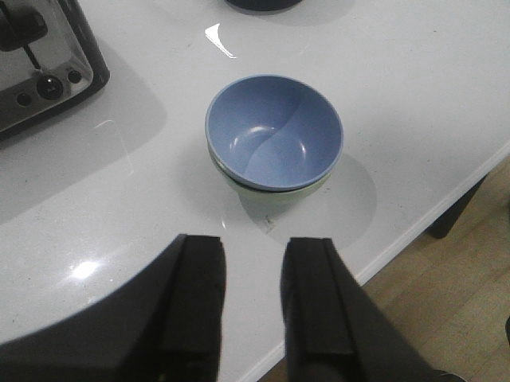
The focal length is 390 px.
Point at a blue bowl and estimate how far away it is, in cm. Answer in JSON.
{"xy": [275, 133], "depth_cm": 43.6}
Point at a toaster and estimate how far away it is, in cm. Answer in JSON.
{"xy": [53, 68], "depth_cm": 44.5}
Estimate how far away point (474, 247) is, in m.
1.198
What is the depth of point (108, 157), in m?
0.453
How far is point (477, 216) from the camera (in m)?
1.258
